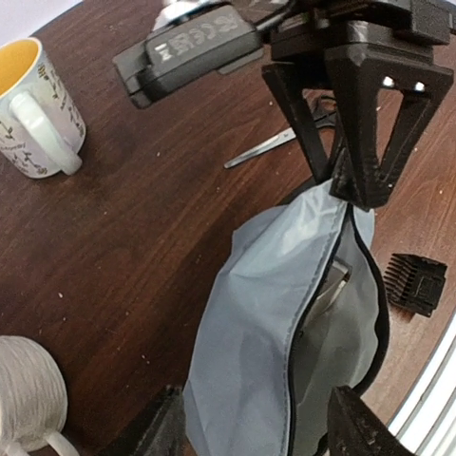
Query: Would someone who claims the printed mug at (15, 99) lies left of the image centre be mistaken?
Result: No.
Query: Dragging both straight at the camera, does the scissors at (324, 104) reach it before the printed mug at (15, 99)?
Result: No.
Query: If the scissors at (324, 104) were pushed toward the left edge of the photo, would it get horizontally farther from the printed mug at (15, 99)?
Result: No.
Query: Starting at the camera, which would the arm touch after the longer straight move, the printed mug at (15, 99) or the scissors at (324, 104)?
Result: The scissors.
